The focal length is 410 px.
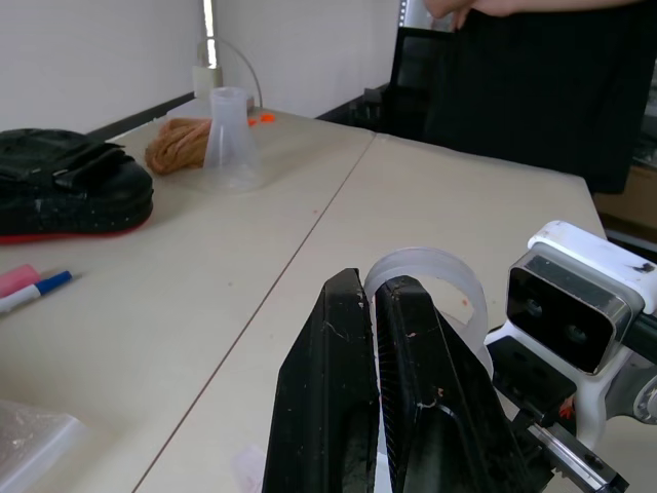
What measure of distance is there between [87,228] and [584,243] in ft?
1.51

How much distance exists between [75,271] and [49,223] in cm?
6.2

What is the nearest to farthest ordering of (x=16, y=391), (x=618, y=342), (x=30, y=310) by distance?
(x=618, y=342)
(x=16, y=391)
(x=30, y=310)

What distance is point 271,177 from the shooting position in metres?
0.62

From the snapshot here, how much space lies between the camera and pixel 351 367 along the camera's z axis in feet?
0.21

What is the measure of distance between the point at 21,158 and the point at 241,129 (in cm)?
25.4

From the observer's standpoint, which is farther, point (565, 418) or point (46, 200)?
point (46, 200)

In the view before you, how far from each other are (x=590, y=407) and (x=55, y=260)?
1.549 ft

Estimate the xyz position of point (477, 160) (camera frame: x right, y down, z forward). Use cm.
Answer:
(28.8, -16.7, 77.7)

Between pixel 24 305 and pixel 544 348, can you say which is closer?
pixel 544 348

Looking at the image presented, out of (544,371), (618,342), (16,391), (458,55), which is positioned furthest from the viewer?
(458,55)

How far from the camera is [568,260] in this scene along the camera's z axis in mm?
147

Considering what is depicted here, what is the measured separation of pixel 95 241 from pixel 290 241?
0.22 m

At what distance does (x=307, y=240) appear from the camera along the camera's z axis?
49.7cm

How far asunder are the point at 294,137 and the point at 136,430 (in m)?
0.58

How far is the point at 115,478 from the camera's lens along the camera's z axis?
262 millimetres

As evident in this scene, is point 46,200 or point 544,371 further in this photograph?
point 46,200

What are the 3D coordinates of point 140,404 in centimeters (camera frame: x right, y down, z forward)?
(-14.3, 11.9, 30.6)

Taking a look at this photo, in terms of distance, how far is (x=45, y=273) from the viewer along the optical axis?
1.322 ft

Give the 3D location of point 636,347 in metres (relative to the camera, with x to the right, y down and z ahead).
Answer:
(0.106, 0.034, 0.137)

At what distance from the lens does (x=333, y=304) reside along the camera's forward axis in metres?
0.08

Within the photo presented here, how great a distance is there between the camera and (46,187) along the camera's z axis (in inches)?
16.33

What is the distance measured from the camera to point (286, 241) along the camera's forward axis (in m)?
0.49
